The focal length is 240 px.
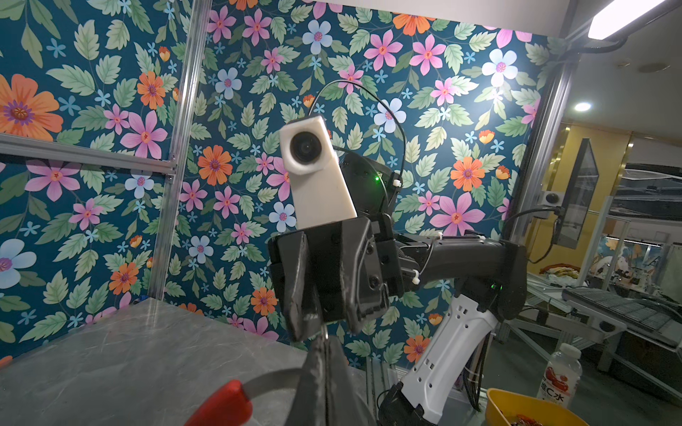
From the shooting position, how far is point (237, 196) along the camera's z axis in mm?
760

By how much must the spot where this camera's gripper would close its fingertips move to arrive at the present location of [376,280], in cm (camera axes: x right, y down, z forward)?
(3.4, -1.0, 6.6)

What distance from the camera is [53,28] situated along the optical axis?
0.432 metres

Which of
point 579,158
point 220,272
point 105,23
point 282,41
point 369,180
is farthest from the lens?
point 220,272

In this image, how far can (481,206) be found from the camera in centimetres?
66.5

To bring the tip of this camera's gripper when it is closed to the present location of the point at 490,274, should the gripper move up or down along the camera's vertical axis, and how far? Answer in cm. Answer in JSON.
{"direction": "down", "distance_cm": 3.9}

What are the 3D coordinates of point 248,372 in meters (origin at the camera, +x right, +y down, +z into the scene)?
(-0.189, 0.351, 0.573)

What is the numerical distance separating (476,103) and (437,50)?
0.174m

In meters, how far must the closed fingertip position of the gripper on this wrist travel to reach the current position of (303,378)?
0.026

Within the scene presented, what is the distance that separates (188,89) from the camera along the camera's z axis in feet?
2.418

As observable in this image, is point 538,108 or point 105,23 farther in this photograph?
point 538,108

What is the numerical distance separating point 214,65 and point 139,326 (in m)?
0.732

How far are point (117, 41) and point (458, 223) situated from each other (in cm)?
93.9

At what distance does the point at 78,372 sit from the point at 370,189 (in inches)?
25.94

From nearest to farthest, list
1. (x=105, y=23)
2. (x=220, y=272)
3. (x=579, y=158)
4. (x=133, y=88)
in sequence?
1. (x=579, y=158)
2. (x=105, y=23)
3. (x=133, y=88)
4. (x=220, y=272)

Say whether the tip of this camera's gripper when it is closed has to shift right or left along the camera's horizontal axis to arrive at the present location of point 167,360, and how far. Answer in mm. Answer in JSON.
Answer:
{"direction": "left", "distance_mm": 367}

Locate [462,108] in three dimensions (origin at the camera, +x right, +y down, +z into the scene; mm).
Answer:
(372, -275, 653)

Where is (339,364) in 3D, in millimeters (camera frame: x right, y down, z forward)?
(4, 45, 77)

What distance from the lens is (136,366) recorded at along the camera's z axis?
1.688 feet

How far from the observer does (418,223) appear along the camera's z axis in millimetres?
689

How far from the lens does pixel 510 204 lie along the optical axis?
654 mm

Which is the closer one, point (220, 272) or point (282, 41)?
point (282, 41)

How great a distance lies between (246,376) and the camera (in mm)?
563

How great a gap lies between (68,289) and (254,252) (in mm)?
428

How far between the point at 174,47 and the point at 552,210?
1.007m

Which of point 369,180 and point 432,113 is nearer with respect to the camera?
point 369,180

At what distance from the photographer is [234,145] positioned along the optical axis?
74.9 cm
